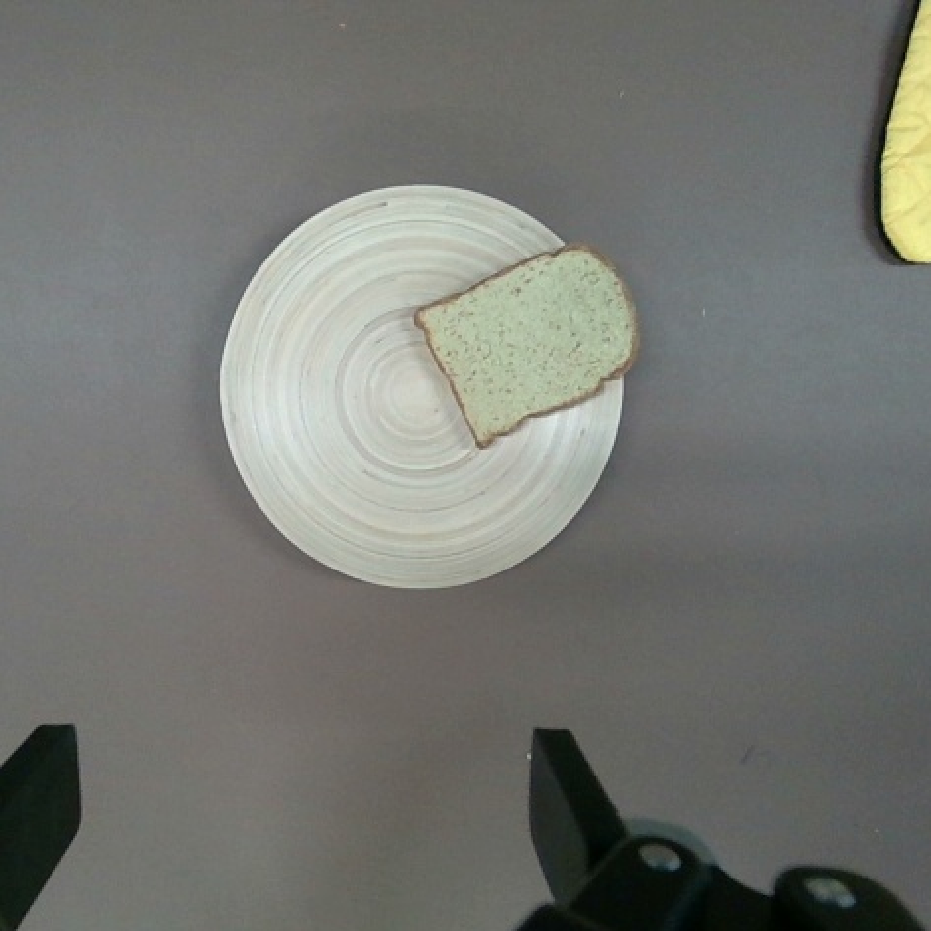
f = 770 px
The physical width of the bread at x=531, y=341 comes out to 14.2 cm.
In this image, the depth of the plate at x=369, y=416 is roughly 61.2 cm.
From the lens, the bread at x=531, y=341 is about 56.7 cm away.
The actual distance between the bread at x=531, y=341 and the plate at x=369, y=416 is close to 13.8 cm.
